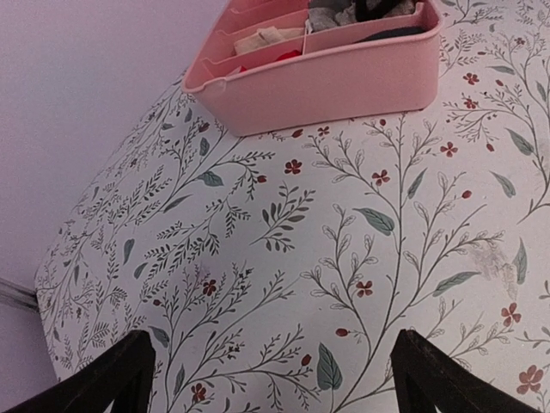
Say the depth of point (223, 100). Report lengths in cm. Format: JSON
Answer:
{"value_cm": 25.3}
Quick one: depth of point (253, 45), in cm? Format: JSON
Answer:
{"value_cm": 28.9}
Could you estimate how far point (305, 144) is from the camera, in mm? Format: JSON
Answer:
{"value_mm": 267}
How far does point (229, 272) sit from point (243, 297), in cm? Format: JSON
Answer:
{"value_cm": 2.6}
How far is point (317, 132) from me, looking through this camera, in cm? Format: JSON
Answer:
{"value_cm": 26.7}
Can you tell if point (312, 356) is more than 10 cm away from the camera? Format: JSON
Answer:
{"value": true}
